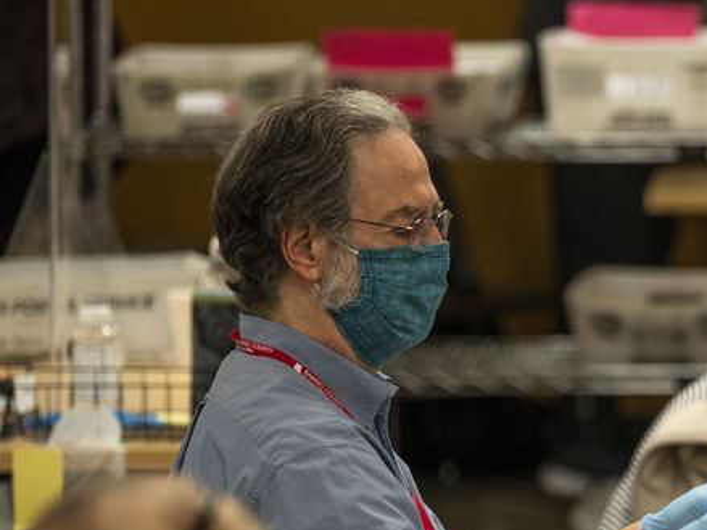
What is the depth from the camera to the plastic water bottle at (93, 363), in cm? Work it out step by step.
Edges: (97, 303), (97, 409)
True size parallel to the image plane ~ 16.6 cm
Size in the image = 409 - 303 = 106 px
Focal length ~ 4430 px
Depth = focal length * true size / size in the image = 4430 * 16.6 / 106 = 693.8 cm
